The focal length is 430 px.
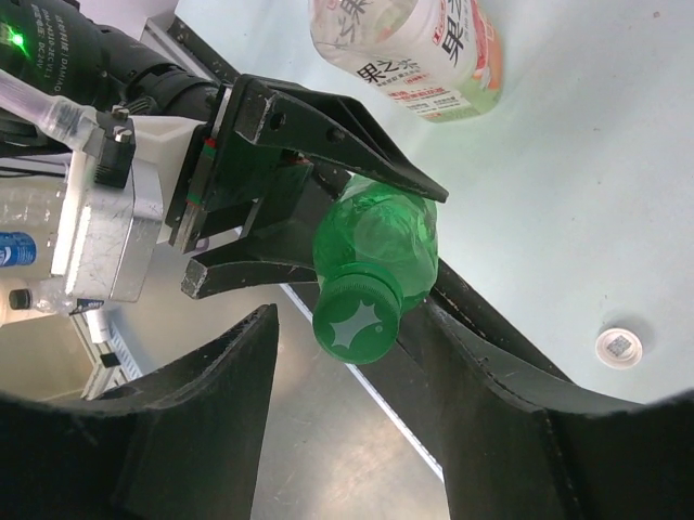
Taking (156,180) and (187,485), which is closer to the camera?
(187,485)

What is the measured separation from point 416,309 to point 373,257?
0.864 feet

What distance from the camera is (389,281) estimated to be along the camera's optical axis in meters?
0.150

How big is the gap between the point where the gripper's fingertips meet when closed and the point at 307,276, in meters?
0.090

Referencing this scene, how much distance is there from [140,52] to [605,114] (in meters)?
0.328

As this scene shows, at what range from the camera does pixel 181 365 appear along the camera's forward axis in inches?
3.56

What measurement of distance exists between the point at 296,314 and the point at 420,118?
0.869ft

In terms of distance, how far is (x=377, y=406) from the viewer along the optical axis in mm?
455

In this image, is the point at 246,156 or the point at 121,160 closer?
the point at 121,160

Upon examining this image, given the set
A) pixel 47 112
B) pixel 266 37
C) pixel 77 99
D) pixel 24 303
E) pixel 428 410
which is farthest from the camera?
pixel 24 303

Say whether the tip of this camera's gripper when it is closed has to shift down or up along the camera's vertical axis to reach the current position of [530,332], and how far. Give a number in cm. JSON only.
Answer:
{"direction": "down", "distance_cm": 4.4}

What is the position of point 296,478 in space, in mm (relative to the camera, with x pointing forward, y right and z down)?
(524, -69, 269)

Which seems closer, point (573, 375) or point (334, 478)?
point (573, 375)

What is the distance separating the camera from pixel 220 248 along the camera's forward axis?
210mm

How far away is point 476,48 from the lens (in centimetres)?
29.9

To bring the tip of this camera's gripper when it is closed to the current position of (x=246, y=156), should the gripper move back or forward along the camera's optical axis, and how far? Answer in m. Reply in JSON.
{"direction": "forward", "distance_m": 0.040}

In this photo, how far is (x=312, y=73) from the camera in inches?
19.48

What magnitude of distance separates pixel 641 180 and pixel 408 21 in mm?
217

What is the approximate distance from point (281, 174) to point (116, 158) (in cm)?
10.4

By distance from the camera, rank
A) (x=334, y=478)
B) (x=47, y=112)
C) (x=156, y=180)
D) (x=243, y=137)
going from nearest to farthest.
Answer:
(x=47, y=112) < (x=156, y=180) < (x=243, y=137) < (x=334, y=478)

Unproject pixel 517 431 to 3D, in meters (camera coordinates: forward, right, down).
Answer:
(0.063, 0.025, 0.025)

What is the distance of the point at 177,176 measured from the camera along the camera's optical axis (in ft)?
0.579

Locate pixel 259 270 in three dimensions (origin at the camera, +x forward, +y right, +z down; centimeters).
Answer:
(21.6, -4.7, 0.4)

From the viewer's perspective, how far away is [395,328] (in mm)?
142

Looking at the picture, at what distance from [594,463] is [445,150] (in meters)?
0.384

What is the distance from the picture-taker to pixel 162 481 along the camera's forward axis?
64mm

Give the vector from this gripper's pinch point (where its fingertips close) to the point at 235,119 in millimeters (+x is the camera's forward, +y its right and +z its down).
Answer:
(16, -44, -73)
